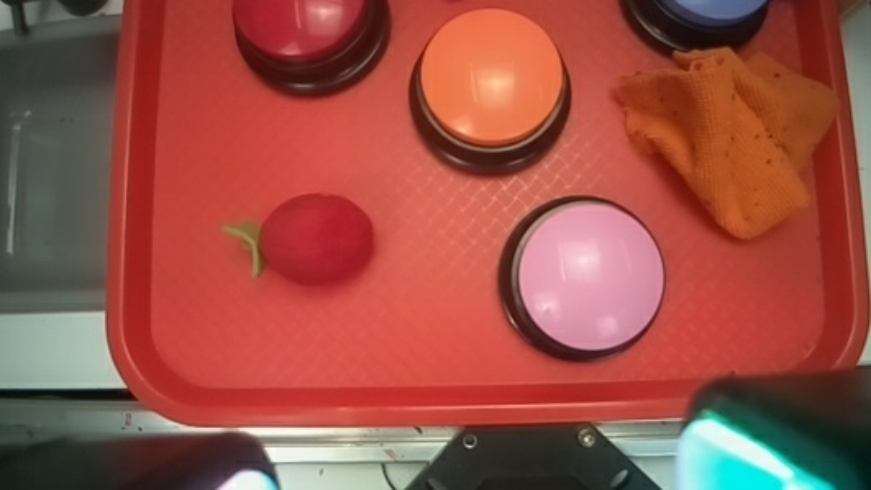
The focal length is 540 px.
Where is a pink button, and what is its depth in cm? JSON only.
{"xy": [588, 277], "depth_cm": 26.8}
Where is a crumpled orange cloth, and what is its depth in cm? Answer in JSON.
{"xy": [730, 131], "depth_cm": 27.2}
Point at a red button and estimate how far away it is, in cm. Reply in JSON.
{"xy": [310, 10], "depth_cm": 27.4}
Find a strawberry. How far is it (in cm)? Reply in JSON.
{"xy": [314, 240], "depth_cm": 25.6}
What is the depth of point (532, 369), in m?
0.292
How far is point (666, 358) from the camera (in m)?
0.294
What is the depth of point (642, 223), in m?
0.276
